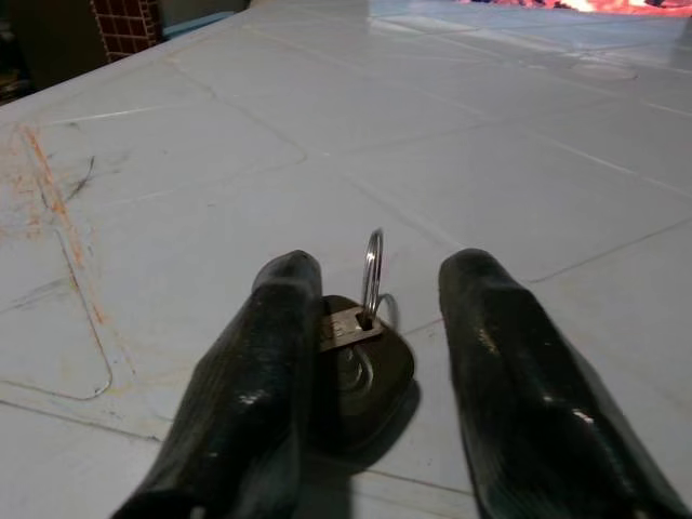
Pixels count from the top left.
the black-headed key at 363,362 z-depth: 4 in
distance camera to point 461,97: 11 in
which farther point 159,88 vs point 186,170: point 159,88
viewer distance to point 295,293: 3 in
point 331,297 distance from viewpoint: 4 in
